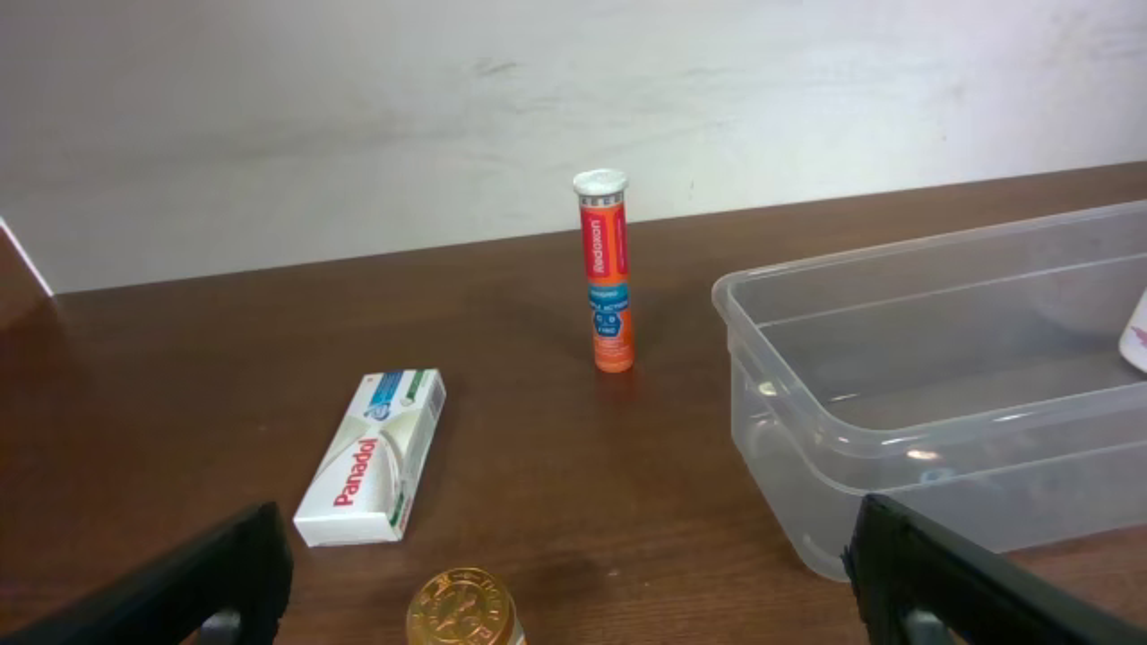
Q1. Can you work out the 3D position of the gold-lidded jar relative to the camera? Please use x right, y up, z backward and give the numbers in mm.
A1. (-42, -105, -209)

